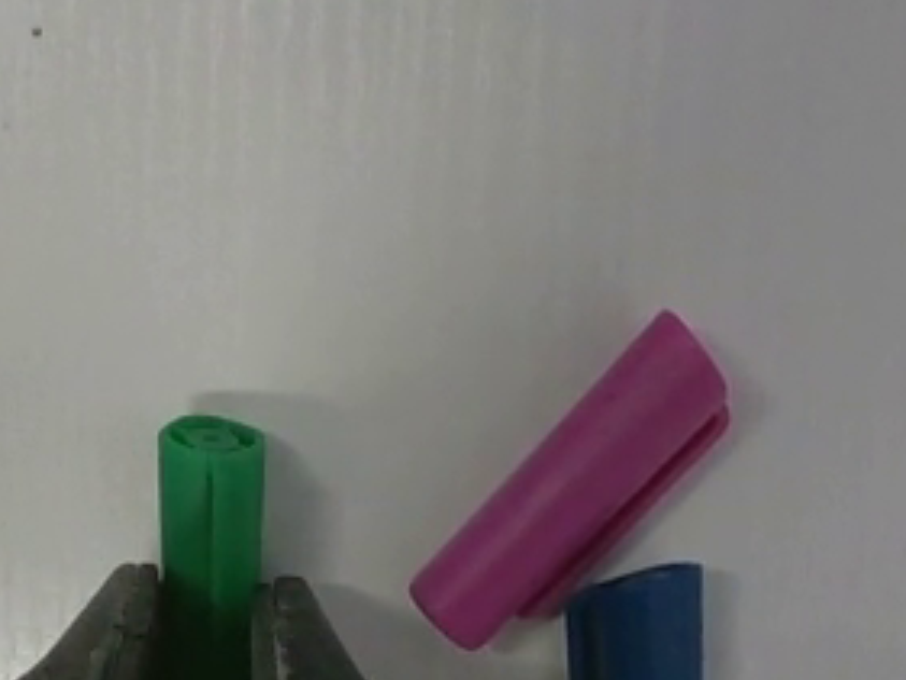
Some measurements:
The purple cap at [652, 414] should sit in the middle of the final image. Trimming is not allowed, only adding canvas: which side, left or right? Right
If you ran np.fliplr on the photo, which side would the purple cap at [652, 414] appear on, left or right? Left
